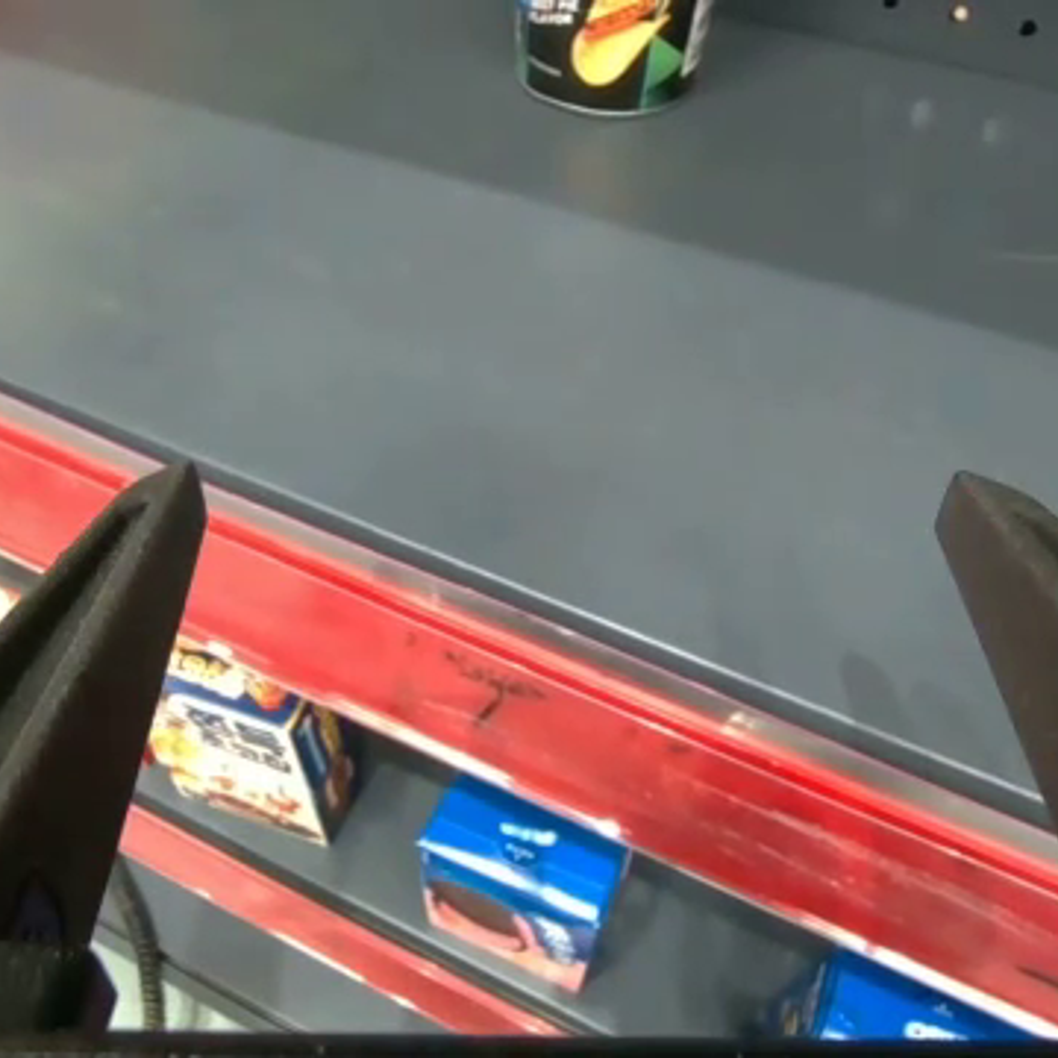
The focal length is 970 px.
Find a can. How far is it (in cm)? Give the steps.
Location: (609, 54)
Edge pixels: (518, 57), (697, 57)
Span in pixels = 697 - 518 = 179 px
Physical span ≈ 6.0 cm
Depth = focal length × physical span / span in pixels = 970 × 6.0 / 179 = 32.5 cm
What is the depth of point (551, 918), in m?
0.428
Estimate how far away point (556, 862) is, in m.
0.418
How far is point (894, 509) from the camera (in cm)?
22.0
